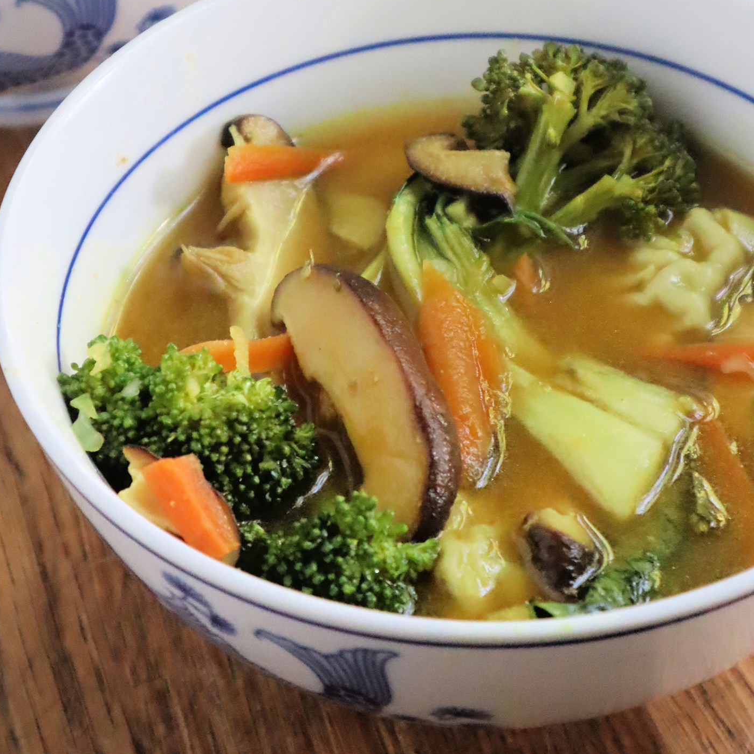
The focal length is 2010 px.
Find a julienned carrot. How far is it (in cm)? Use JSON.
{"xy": [462, 368], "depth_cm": 31.5}
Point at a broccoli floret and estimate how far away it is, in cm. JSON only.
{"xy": [196, 420], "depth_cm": 29.4}
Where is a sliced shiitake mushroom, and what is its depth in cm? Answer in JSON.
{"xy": [375, 389], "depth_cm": 29.6}
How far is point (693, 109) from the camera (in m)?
0.343
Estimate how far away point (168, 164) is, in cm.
33.5
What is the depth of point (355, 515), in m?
0.280
